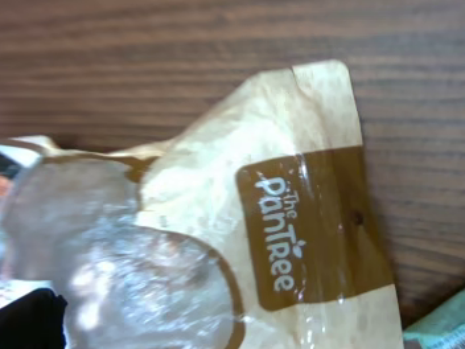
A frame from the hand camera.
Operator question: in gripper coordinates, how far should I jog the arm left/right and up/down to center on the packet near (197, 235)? In the gripper frame, pointing the fingers straight at the packet near (197, 235) calls for a shift of 2 inches to the left and 2 inches down.
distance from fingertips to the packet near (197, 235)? The gap between the jaw tips and the packet near (197, 235) is about 5 inches.
